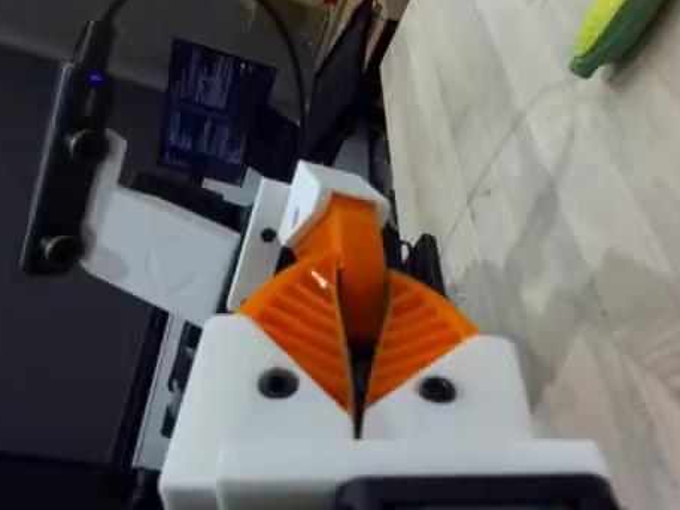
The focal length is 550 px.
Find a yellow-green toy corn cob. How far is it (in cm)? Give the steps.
Position in the image: (627, 15)
Endpoints: (593, 3), (644, 34)
Span in pixels = sqrt((644 - 593)^2 + (34 - 3)^2) = 60 px
True span ≈ 3.4 cm
Depth = focal length * true span / span in pixels = 550 * 3.4 / 60 = 31.2 cm
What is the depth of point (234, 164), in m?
2.208
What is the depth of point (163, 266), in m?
0.309
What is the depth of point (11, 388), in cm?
188.0
